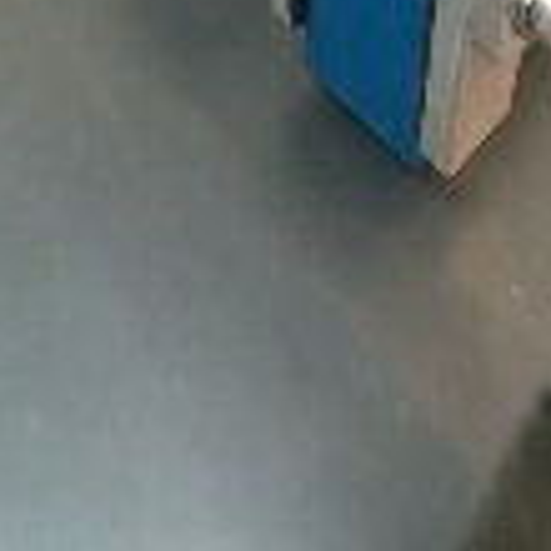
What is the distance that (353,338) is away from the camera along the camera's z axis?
0.137m

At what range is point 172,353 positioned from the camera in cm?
13.7

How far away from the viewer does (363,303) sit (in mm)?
140

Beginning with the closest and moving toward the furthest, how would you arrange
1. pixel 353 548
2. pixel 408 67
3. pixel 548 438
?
pixel 548 438 → pixel 353 548 → pixel 408 67

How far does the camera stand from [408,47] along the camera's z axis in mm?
140

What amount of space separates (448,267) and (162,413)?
0.178 ft

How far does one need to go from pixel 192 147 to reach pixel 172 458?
0.049 meters

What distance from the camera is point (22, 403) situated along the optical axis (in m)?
0.134

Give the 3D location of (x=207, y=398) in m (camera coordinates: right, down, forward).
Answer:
(-0.011, 0.015, 0.133)

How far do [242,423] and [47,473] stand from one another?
3.1 cm

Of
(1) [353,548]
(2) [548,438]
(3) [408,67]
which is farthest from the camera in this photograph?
(3) [408,67]

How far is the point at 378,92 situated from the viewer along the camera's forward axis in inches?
5.96

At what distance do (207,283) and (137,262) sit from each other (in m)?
0.013

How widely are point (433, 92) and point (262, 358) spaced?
0.046 m

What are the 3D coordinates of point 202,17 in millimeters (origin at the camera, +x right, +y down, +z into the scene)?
(-16, -43, 172)

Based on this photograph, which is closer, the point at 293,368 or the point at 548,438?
the point at 548,438

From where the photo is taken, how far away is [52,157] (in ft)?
0.513

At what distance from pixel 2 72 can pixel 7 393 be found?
5.7 cm

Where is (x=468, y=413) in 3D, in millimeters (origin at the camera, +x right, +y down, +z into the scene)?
(32, 17, 131)

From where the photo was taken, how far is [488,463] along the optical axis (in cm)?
12.7

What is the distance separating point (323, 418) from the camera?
131mm

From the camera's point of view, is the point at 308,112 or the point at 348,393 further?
the point at 308,112

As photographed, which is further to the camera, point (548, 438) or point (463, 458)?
point (463, 458)
